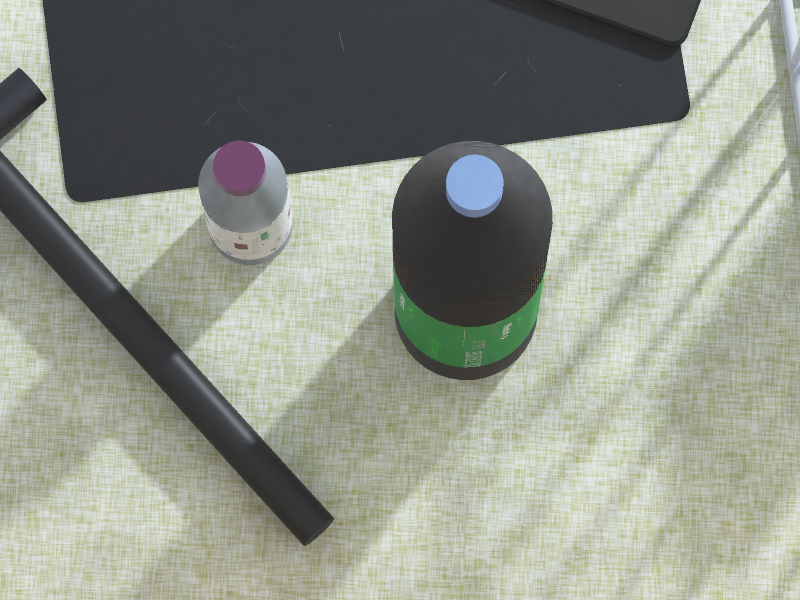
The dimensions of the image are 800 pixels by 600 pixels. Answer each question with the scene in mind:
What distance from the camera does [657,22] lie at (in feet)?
6.894

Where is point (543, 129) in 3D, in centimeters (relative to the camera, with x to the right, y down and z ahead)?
(8.9, -10.6, 209.5)

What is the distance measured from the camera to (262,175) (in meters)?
1.946

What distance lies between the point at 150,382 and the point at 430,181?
12.64 inches

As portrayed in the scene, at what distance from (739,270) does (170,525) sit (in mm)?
382

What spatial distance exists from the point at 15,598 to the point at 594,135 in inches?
17.92

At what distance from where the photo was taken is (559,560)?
2.038 meters

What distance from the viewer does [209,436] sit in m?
2.035

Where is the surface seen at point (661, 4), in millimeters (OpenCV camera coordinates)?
(163, -184, 2104)

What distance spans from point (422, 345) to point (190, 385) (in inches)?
5.71

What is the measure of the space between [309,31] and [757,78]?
281mm

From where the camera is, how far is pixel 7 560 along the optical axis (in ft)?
6.690

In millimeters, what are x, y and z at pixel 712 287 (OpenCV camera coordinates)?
(192, -8, 2074)

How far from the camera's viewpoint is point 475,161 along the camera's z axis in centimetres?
177.1

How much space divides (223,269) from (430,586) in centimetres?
23.4

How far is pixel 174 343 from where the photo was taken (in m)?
2.050

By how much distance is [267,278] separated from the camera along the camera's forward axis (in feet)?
6.813

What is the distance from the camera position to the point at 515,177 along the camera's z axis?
1817mm
